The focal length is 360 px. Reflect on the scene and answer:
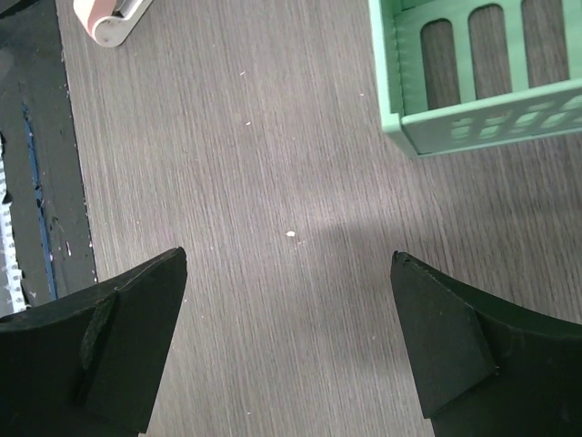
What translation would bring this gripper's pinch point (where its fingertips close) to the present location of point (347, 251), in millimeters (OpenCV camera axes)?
(37, 3, 69)

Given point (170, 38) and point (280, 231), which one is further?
point (170, 38)

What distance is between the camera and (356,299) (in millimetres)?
218

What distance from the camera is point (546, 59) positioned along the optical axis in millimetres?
173

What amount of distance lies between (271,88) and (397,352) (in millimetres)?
183

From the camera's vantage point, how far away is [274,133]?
0.772 ft

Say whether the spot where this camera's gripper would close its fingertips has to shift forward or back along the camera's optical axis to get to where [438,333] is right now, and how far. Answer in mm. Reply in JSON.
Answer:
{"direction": "back", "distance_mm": 49}

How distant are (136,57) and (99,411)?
272 millimetres

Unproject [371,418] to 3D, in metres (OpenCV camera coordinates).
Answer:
(0.049, 0.123, 0.217)

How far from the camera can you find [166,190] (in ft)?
0.898

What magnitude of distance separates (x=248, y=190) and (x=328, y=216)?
60mm

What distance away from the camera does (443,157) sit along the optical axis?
0.639 ft

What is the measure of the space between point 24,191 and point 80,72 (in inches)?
5.16

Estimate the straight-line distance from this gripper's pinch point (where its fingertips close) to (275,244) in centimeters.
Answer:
8.9

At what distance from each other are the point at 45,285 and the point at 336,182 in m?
0.299

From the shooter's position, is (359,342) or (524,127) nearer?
(524,127)

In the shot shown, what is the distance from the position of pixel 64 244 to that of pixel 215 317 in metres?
0.173

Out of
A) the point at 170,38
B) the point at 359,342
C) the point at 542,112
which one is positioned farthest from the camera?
the point at 170,38

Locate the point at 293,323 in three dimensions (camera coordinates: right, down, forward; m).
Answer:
(0.001, 0.070, 0.236)

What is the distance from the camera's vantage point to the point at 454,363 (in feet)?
0.299

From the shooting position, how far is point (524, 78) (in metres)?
0.175

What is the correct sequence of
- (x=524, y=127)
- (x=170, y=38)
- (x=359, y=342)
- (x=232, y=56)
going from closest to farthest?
(x=524, y=127)
(x=359, y=342)
(x=232, y=56)
(x=170, y=38)

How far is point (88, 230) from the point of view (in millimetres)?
311

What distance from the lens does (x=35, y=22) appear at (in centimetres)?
32.5

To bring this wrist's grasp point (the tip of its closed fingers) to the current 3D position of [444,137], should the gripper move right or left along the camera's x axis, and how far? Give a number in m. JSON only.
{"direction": "right", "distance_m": 0.068}

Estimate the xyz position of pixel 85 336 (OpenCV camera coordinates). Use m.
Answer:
(-0.047, 0.027, 0.080)

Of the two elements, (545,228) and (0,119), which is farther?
(0,119)
